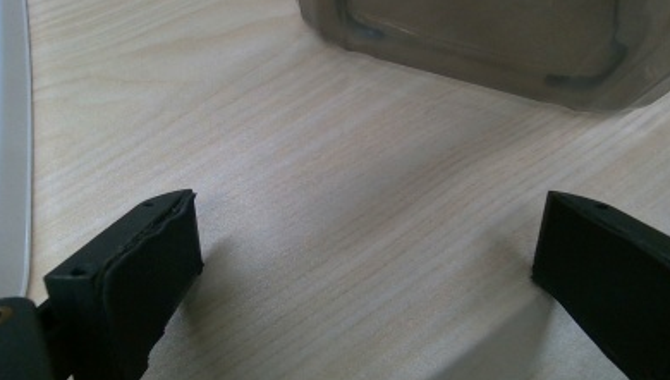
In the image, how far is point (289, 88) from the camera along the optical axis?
129 mm

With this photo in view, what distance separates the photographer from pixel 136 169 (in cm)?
11.5

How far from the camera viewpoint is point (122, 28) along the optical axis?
0.142 meters

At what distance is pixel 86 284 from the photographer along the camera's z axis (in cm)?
5.7

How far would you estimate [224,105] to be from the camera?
126 mm

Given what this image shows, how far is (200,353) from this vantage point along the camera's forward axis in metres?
0.094

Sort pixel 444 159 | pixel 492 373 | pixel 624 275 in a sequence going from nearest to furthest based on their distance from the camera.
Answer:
1. pixel 624 275
2. pixel 492 373
3. pixel 444 159

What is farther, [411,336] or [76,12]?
[76,12]

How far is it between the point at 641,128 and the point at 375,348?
11.3 centimetres

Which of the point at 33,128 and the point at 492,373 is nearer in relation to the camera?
the point at 492,373

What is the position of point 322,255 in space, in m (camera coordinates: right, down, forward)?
(-0.004, 0.018, 0.104)

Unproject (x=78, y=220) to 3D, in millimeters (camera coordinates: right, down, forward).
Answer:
(-75, 9, 108)

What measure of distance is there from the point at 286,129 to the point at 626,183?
4.22 inches

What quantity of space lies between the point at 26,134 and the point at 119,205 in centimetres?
4.4

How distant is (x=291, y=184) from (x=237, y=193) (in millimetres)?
16

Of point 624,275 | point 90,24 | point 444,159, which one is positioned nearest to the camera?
point 624,275

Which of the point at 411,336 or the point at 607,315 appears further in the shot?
the point at 411,336

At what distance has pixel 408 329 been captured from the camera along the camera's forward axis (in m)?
0.096

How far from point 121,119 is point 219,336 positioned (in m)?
0.079

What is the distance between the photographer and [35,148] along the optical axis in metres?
0.118

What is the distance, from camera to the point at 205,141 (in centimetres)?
12.0

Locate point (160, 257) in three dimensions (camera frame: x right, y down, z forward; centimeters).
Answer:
(-3.4, 1.3, 7.3)
